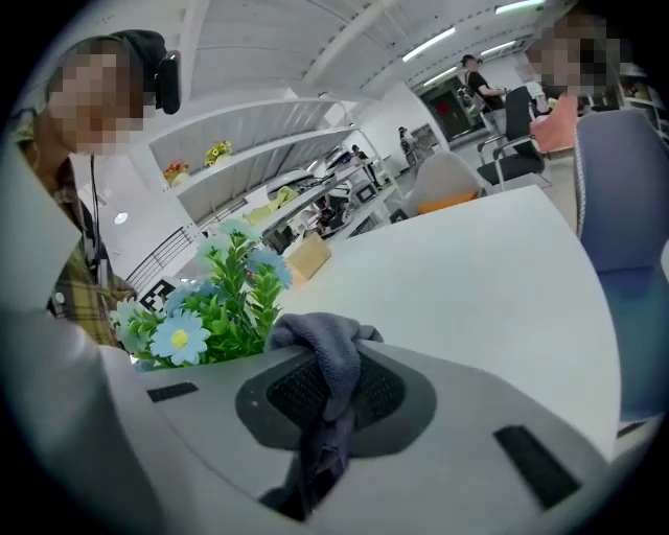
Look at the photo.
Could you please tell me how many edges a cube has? Twelve edges
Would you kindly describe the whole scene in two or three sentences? The photo looks across a white table in a bright, open office-like room, with pale blue flowers and a bunched cloth close to the camera. A person wearing something dark on their head stands at the left, and chairs stand around the table. White shelves and other people can be seen further back.
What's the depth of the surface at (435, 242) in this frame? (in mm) It's about 221 mm away.
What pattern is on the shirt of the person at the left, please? A plaid check pattern
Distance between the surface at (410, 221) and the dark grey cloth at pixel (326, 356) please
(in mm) Around 330 mm, point to point.
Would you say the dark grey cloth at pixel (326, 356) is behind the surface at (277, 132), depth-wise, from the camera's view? no
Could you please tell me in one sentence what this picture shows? A wide-angle view from a gripper shows a grey cloth in front of a white table, with artificial flowers and people in a bright indoor workspace.
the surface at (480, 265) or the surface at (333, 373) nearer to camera The surface at (333, 373) is closer to the camera.
